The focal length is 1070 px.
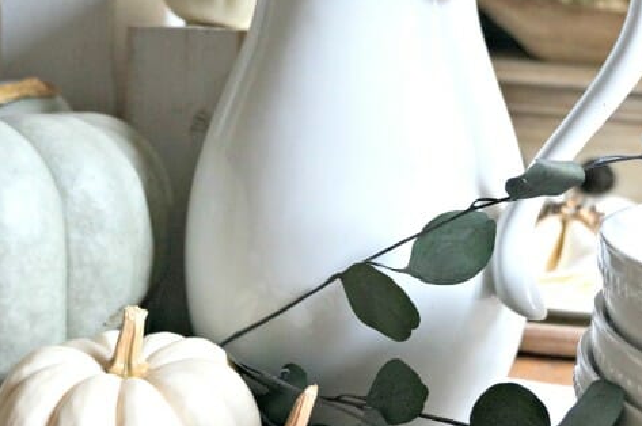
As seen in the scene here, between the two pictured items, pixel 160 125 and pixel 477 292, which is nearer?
pixel 477 292

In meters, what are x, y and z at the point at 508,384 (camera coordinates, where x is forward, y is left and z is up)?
(0.48, -0.08, -0.08)

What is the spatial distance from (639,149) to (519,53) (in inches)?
18.0

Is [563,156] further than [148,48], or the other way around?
[148,48]

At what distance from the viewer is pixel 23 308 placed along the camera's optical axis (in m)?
0.63

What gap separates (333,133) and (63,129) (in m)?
0.20

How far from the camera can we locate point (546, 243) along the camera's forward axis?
1.02m

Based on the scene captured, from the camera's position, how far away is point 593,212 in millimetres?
1065

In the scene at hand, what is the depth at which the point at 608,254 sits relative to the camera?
1.48 feet

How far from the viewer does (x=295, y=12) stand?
0.59 m

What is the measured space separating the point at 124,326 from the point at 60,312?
12 cm

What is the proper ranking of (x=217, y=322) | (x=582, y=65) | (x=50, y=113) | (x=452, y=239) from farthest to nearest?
(x=582, y=65) > (x=50, y=113) > (x=217, y=322) > (x=452, y=239)

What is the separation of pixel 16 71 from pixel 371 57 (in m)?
0.41

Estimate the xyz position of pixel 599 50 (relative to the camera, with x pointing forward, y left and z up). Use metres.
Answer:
(2.15, -0.56, 0.33)

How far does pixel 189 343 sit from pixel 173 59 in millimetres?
277

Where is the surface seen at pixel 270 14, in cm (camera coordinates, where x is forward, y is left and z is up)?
(61, 3, 11)

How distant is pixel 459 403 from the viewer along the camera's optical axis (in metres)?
0.60

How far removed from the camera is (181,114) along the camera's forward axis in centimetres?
80

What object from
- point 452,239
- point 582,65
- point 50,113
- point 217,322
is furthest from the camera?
point 582,65

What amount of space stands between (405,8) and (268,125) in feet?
0.32

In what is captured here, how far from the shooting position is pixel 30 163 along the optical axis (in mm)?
645

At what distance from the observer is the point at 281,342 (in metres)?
0.60
